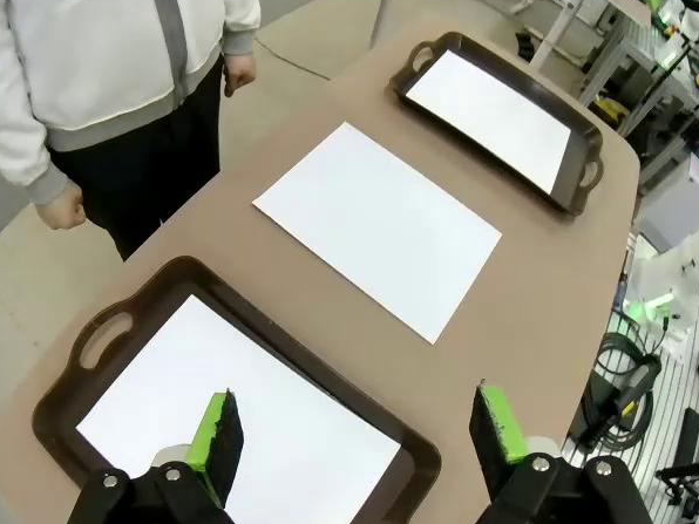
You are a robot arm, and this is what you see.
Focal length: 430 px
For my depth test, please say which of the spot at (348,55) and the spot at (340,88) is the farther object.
The spot at (348,55)

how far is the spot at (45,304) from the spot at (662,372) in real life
Roughly 1863 mm

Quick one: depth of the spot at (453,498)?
Roughly 432 mm

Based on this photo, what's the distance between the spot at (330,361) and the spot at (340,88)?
Roughly 450 mm

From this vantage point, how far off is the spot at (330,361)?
Roughly 479 mm

